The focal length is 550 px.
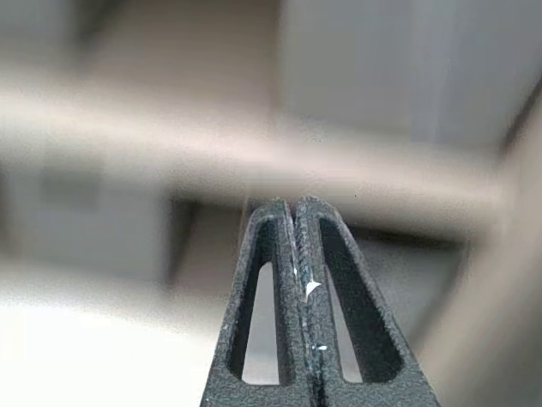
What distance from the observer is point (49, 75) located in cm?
57.3

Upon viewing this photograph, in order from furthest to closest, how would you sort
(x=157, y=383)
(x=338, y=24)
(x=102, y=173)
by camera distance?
(x=157, y=383) > (x=102, y=173) > (x=338, y=24)

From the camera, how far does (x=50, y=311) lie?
831mm

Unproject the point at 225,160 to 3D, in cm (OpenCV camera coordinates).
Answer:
(-4.6, -4.1, 53.0)

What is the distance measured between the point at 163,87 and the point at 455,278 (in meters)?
0.402

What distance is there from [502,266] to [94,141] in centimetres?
42.1

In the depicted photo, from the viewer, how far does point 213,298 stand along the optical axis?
880 millimetres

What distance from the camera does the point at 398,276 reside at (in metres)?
0.638

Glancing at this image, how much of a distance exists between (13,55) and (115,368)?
0.475 metres

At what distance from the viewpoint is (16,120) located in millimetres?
523

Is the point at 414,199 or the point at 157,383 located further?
the point at 157,383

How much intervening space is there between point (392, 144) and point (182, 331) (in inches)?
18.24

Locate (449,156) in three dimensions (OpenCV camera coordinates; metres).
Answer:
(0.179, -0.047, 0.564)

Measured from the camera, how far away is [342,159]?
0.546 metres

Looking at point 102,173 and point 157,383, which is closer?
point 102,173

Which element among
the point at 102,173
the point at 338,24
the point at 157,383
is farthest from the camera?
the point at 157,383

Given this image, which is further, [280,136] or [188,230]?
[188,230]

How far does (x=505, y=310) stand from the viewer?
565mm

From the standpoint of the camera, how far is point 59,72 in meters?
0.580

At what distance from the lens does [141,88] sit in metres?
0.580

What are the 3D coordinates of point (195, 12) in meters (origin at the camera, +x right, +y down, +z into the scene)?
(-0.098, -0.242, 0.698)

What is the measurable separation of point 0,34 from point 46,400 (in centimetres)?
50.9

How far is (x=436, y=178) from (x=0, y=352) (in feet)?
2.229
